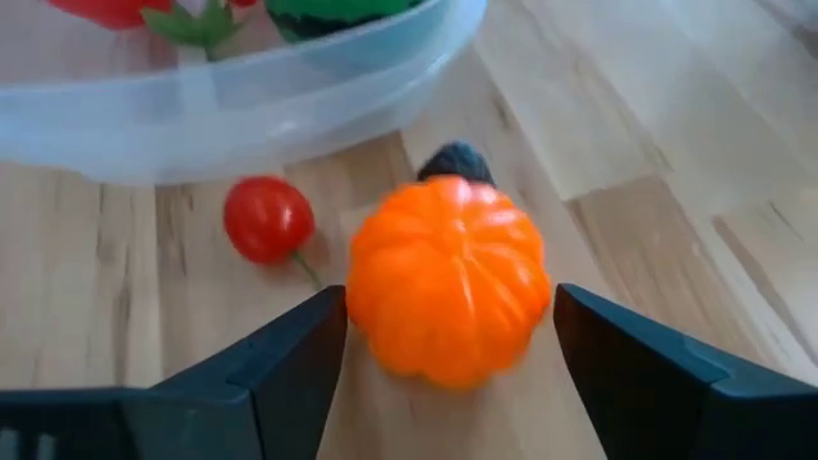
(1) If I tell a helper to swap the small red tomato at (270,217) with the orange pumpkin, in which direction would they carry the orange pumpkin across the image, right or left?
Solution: Left.
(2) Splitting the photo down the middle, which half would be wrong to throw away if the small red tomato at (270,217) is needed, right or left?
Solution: Left.
